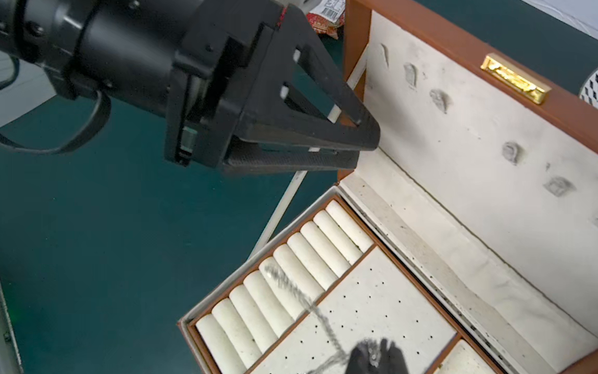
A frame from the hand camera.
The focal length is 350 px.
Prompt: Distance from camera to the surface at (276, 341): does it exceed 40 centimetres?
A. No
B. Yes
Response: A

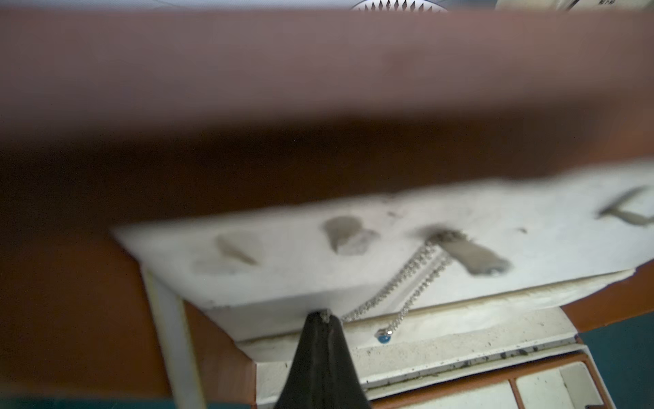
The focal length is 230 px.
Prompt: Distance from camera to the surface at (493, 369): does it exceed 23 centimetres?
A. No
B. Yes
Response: A

